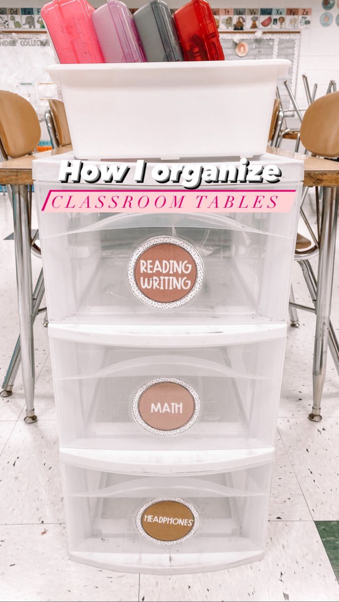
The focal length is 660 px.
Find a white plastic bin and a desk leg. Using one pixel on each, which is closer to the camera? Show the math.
White plastic bin: pixel (170, 108), depth ≈ 88.2 cm
Desk leg: pixel (24, 294), depth ≈ 136.9 cm
Compare the depths: 88.2 < 136.9
Answer: white plastic bin
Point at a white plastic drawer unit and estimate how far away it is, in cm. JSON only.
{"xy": [165, 261], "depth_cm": 94.2}
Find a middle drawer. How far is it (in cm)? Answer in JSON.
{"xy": [166, 387], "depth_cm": 100.5}
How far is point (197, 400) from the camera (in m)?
1.012
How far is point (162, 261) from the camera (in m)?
0.942
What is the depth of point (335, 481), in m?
1.281
